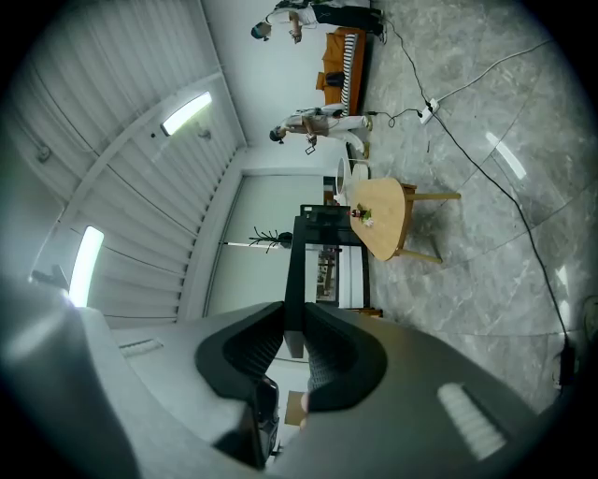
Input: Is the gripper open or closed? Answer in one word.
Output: Open
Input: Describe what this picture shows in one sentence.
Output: A sideways fisheye view from a gripper shows a room with a shiny grey marbled floor, a light wooden table, two people near a white wall, cables on the floor and bright strip lights on the ceiling.
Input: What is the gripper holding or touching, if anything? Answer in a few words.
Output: Nothing that can be clearly seen
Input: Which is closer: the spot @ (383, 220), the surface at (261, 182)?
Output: the spot @ (383, 220)
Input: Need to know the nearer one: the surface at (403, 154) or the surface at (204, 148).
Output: the surface at (403, 154)
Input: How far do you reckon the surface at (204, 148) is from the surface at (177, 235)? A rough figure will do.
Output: 6 feet
